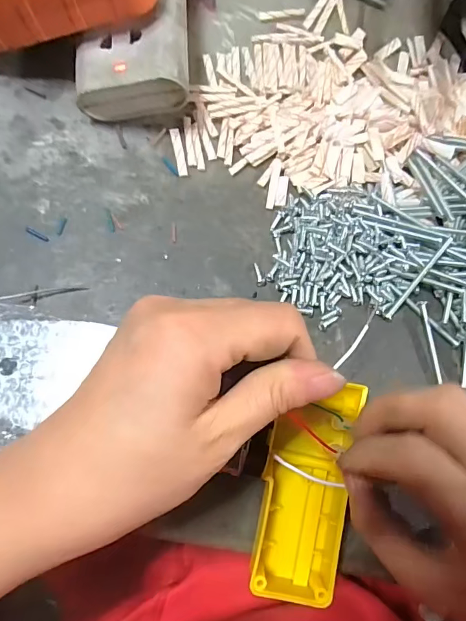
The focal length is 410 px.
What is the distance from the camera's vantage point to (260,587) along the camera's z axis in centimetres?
19.3

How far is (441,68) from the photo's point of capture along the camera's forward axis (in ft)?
0.931

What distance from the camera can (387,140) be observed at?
26.8 cm

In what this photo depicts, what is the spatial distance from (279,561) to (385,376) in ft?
0.411

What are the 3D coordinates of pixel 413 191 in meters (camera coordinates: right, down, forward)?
(0.119, -0.077, 0.268)

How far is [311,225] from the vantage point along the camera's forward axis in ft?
0.841

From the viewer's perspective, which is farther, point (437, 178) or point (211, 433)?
point (437, 178)

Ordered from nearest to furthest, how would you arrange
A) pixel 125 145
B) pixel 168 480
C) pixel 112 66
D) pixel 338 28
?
pixel 168 480 → pixel 112 66 → pixel 125 145 → pixel 338 28

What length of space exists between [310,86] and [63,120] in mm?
152

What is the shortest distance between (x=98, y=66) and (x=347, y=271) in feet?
0.584

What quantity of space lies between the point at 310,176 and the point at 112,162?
12.1 centimetres

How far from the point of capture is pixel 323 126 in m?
0.268

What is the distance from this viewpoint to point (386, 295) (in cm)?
25.3

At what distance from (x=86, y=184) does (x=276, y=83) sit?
13.4cm

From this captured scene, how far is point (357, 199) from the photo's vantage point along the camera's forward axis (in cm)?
26.2

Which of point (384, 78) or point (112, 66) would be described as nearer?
point (112, 66)

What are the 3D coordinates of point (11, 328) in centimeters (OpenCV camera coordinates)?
(-11.3, 1.1, 22.0)

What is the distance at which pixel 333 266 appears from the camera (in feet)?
0.832

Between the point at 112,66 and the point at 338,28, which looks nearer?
the point at 112,66

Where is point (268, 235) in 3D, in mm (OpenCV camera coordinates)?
(23, -46, 259)

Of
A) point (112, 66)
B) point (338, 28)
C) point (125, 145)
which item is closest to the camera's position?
point (112, 66)

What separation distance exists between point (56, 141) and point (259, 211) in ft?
0.408

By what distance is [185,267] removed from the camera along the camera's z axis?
252 millimetres
